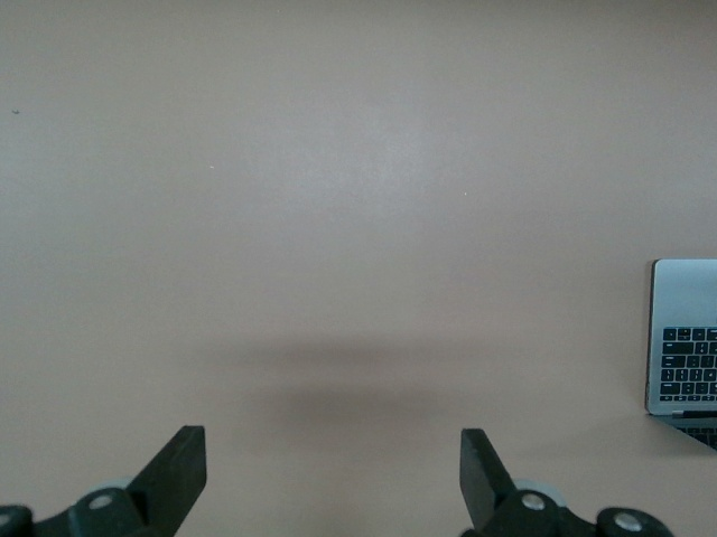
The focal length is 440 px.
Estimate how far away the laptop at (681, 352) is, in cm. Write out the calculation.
True size ~ 22.7 cm
Opposite edges: (681, 260), (681, 431)
Size in pixels = 431 - 260 = 171 px
Depth = focal length * true size / size in pixels = 440 * 22.7 / 171 = 58.4 cm
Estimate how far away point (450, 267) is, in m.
0.566
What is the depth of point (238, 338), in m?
0.572
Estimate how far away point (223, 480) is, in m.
0.587
